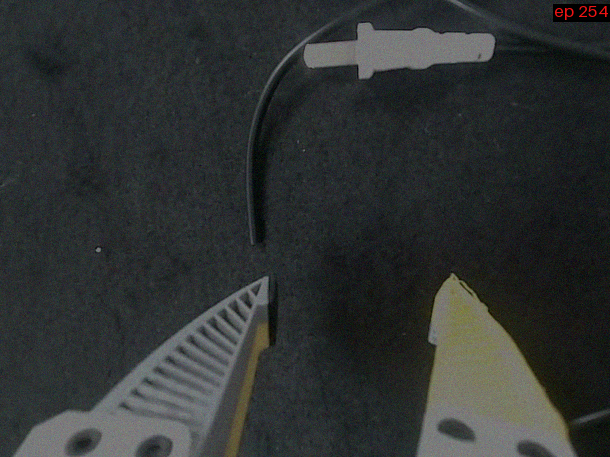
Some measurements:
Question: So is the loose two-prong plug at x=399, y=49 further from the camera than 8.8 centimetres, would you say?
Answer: yes

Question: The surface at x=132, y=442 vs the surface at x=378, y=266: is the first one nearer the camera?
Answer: yes

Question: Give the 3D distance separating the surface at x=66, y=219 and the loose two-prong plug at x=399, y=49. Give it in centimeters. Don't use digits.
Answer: fourteen centimetres

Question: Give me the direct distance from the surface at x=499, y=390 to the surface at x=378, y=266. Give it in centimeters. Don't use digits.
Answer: six centimetres

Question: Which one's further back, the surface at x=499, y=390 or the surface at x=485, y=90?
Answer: the surface at x=485, y=90

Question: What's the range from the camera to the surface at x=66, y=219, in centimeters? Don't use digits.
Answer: eighteen centimetres

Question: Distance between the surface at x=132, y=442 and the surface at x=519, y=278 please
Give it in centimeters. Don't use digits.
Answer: eleven centimetres

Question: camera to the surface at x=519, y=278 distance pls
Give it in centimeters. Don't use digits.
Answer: thirteen centimetres

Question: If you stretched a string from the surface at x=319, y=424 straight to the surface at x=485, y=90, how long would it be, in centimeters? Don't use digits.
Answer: twelve centimetres

